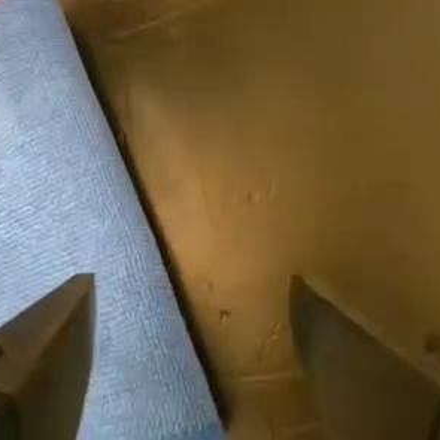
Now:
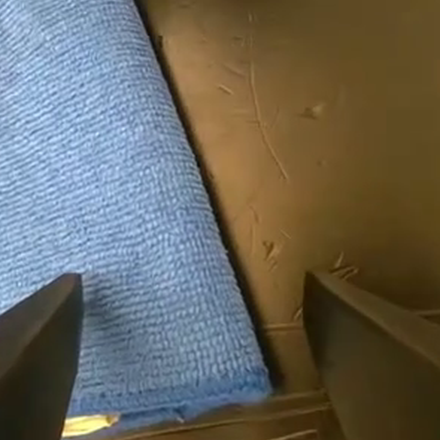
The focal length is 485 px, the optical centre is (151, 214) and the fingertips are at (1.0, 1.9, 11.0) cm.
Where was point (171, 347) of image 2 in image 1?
[139, 409]
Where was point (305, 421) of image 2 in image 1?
out of view
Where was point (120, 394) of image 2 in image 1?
out of view
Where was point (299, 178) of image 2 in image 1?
[246, 257]
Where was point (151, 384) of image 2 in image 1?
out of view
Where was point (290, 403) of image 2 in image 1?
out of view
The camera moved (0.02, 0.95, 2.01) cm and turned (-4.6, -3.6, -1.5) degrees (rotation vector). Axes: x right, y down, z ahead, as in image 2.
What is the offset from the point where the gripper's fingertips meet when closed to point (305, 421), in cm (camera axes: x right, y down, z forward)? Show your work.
In image 1: out of view, so can't triangulate
Estimated depth: about 9.6 cm
Right of the camera = (x - centre x) * depth / focal length = (305 - 151) * 9.6 / 485 = 3.0 cm
Down from the camera = (y - centre y) * depth / focal length = (421 - 214) * 9.6 / 485 = 4.1 cm
Offset = (right, down, depth) - fingertips = (3.0, 4.1, 9.6) - (1.0, 1.9, 11.0) = (2.0, 2.2, -1.4) cm
Is that point where the fingertips would close? maybe
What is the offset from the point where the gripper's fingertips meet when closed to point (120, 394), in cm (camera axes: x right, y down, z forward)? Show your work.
In image 1: out of view, so can't triangulate
Estimated depth: about 10.6 cm
Right of the camera = (x - centre x) * depth / focal length = (120 - 151) * 10.6 / 485 = -0.7 cm
Down from the camera = (y - centre y) * depth / focal length = (394 - 214) * 10.6 / 485 = 3.9 cm
Offset = (right, down, depth) - fingertips = (-0.7, 3.9, 10.6) - (1.0, 1.9, 11.0) = (-1.7, 2.0, -0.4) cm
Is that point where the fingertips would close? no
